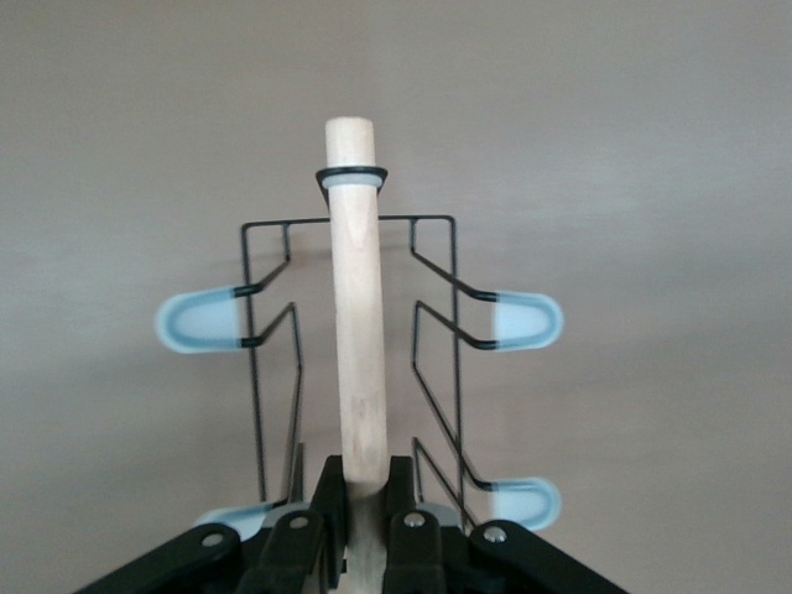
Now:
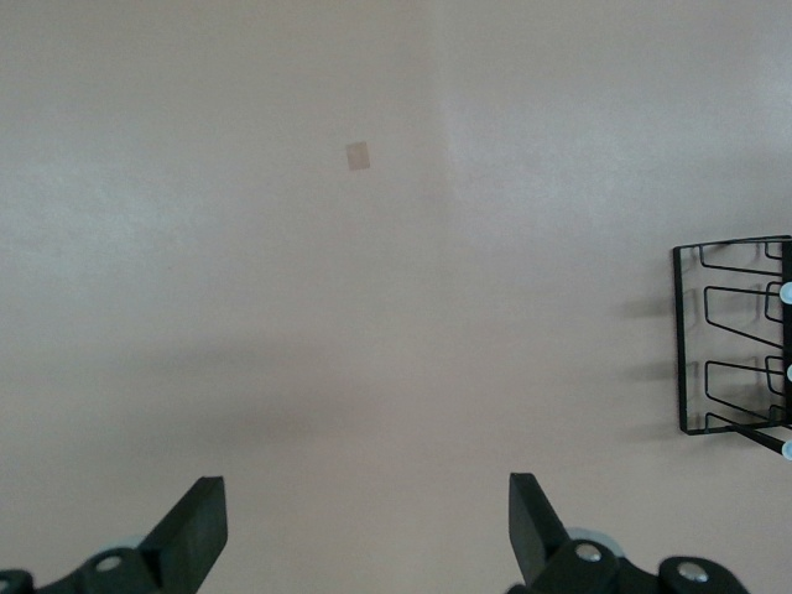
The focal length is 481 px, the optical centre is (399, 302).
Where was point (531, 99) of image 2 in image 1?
[508, 160]
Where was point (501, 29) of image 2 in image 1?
[461, 72]
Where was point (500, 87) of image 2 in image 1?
[466, 147]
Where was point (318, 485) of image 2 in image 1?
out of view
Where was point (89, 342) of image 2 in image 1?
out of view
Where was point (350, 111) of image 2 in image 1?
[271, 195]
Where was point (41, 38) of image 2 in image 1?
out of view
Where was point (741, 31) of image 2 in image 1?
[769, 53]
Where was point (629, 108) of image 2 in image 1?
[636, 160]
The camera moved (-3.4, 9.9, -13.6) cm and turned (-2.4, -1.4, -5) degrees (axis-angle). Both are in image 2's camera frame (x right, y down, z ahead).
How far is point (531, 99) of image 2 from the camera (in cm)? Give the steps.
In image 1: (508, 160)
Lens distortion: small
Without the rotation = (508, 160) rotated by (2.4, 1.4, 5) degrees = (535, 148)
Shift in y = 148 - 99 = 49 px
Pixels from centre = 148 - 302 = -154 px
Depth = (focal length * move down - pixels from centre * move ahead) / shift = (481 * 9.9 - (-154) * (-13.6)) / 49 = (4761.9 - 2094.4) / 49 = 2667.5 / 49 = 54.4 cm
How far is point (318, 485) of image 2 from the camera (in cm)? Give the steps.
In image 1: out of view, so can't triangulate
Estimated depth: about 58.5 cm
